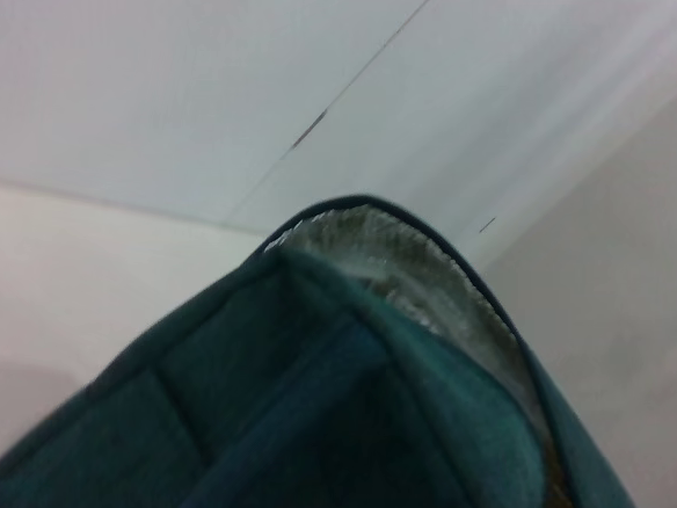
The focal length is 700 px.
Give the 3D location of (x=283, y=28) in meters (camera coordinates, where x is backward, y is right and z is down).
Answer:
(-0.493, -0.038, -0.157)

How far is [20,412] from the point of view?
0.330 metres

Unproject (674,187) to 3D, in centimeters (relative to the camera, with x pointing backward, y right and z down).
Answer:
(-154.0, 72.6, -14.4)

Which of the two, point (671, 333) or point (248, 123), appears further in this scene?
point (671, 333)

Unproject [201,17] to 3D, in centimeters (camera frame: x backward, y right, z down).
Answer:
(-43.5, -8.4, -14.4)

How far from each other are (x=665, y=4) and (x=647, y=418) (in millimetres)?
948

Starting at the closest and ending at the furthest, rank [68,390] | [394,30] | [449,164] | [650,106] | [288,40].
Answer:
[68,390]
[288,40]
[394,30]
[449,164]
[650,106]

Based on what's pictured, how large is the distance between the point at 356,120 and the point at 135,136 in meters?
0.245

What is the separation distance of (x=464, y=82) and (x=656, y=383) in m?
1.090

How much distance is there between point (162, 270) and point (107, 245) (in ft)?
0.157

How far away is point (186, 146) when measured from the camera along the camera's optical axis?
0.528 meters

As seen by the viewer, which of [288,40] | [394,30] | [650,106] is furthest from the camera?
[650,106]

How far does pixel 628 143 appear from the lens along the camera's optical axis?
1555 millimetres

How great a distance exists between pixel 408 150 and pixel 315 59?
27.5 centimetres

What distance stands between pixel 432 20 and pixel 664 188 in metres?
1.123

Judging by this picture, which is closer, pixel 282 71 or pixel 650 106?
pixel 282 71

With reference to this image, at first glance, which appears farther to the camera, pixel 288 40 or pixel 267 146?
pixel 267 146

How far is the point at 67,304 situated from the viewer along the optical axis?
41.3 cm

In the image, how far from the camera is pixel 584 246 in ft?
5.214

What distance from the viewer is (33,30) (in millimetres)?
367

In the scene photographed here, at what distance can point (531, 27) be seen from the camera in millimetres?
754

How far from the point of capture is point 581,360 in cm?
160.0

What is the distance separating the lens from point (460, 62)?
0.712 meters
